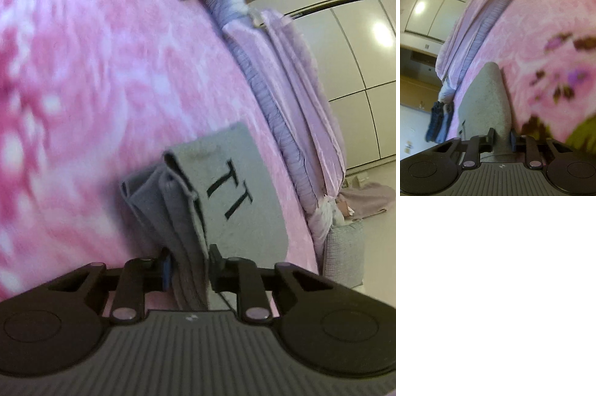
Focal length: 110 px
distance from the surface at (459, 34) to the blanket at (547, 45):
24.2 in
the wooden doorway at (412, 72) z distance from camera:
83.9 in
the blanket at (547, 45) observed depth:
6.0 in
